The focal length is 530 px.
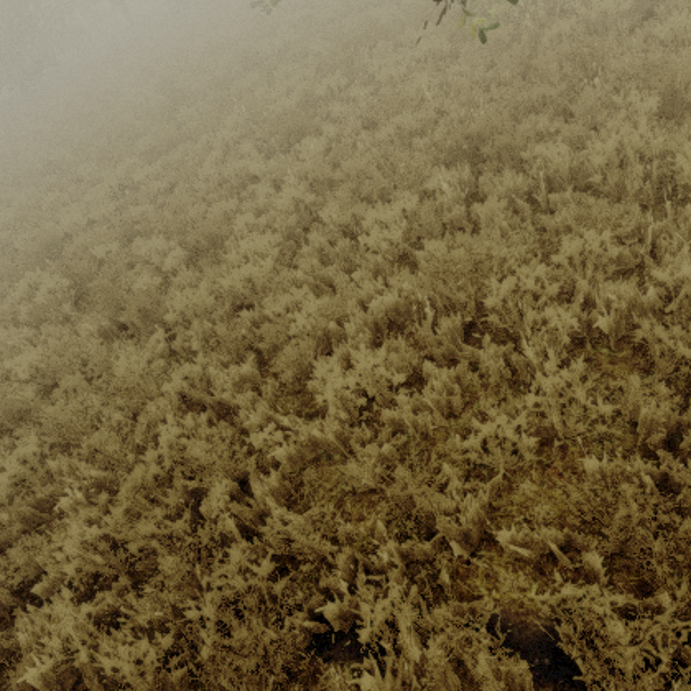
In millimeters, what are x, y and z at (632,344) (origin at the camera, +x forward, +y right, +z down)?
(3885, 1982, -21)

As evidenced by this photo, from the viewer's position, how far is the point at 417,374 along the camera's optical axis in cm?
479

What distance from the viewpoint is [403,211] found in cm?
659

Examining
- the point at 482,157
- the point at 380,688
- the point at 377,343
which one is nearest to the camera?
the point at 380,688

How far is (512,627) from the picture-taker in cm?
324

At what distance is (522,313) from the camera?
15.1 ft

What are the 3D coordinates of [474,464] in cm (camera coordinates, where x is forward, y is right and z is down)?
(401, 93, 86)

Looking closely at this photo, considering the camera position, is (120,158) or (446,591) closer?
(446,591)

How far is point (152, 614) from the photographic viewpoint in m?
3.54

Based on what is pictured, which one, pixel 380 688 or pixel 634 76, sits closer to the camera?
pixel 380 688

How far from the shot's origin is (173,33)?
23284mm

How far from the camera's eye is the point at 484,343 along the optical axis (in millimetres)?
4622

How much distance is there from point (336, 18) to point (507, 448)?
14366mm

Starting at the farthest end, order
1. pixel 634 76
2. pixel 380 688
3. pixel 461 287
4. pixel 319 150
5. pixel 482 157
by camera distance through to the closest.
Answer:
pixel 319 150
pixel 482 157
pixel 634 76
pixel 461 287
pixel 380 688

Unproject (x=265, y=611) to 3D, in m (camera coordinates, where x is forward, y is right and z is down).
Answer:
(3.70, -0.57, 1.83)

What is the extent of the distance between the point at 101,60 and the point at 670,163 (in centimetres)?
3056

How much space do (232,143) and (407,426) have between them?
7.45 m

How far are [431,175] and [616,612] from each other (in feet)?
16.5

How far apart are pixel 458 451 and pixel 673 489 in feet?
4.37

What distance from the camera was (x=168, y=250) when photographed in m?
7.82

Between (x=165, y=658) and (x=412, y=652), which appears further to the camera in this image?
(x=165, y=658)

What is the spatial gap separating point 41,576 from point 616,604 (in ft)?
14.8

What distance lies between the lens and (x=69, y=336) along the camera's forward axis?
7.10m
